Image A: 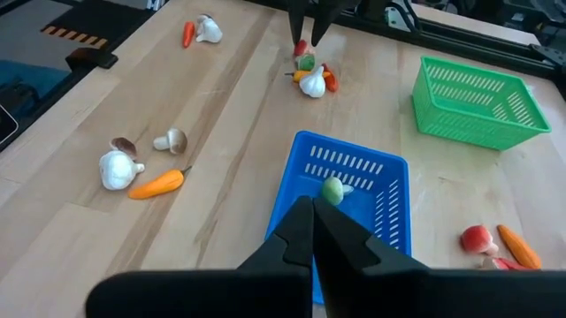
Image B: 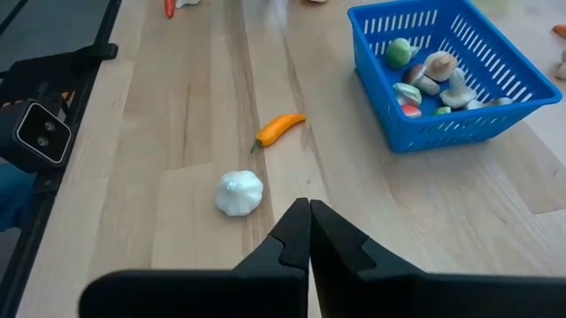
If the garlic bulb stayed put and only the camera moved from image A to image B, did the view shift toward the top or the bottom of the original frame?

The top

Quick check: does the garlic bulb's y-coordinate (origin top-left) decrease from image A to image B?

No

